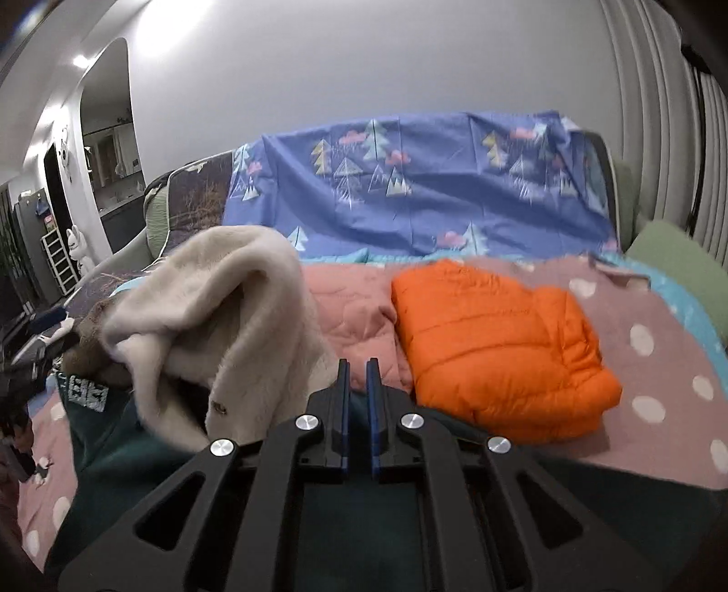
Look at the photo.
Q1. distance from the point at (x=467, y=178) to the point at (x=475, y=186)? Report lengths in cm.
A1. around 3.6 cm

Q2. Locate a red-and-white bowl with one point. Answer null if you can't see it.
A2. null

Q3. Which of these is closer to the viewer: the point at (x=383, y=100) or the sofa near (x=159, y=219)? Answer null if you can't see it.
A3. the point at (x=383, y=100)

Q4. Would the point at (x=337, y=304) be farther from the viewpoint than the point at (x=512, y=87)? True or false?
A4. false

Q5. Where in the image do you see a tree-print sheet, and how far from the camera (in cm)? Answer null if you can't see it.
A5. (x=432, y=191), 83.2 cm

